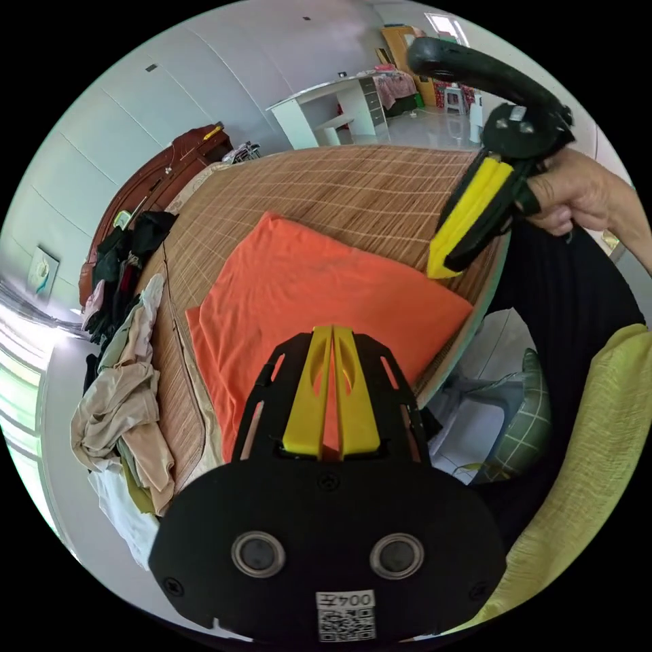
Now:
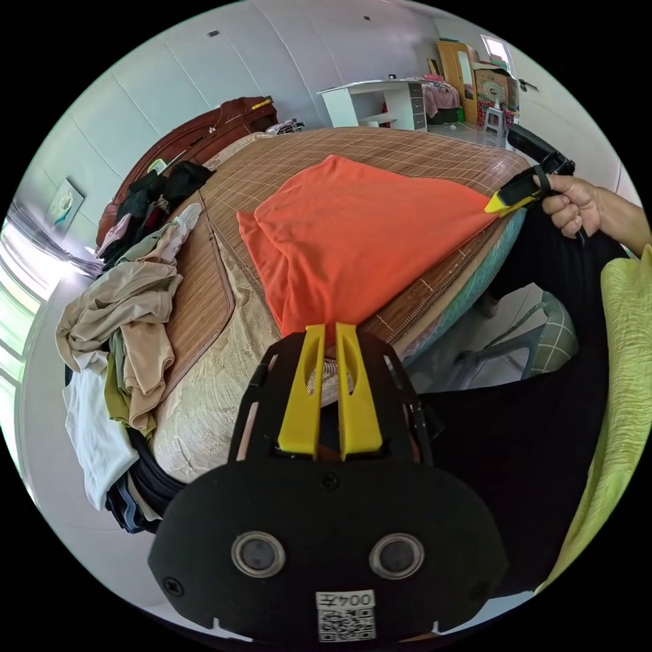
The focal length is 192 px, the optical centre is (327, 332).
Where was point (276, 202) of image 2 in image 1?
[217, 297]
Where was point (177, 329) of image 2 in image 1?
[168, 431]
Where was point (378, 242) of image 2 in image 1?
hidden
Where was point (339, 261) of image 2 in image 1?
hidden
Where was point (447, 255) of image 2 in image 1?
hidden
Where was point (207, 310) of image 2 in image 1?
[186, 423]
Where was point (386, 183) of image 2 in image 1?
[322, 268]
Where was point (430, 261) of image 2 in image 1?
hidden
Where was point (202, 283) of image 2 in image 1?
[176, 388]
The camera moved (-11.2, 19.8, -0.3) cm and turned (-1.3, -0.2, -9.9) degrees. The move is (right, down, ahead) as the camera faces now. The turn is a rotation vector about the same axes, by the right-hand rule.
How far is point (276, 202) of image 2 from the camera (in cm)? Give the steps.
Match in image 1: (217, 297)
Lens distortion: too large to triangulate
Depth by eye: about 41.8 cm
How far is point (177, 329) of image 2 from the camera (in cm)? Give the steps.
Match in image 1: (168, 431)
Lens distortion: too large to triangulate
Depth by eye: about 39.8 cm
